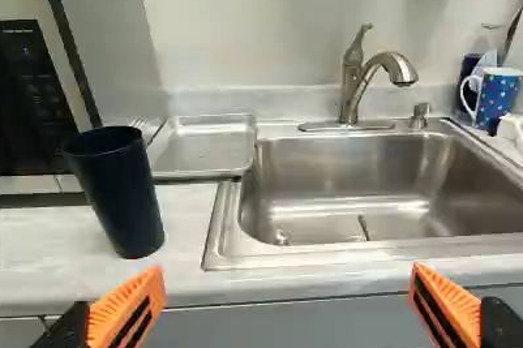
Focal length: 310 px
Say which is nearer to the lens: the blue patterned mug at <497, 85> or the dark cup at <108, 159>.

The dark cup.

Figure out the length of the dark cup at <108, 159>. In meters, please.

0.178 meters.

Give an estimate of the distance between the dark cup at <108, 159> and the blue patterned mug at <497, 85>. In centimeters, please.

84.2 centimeters.

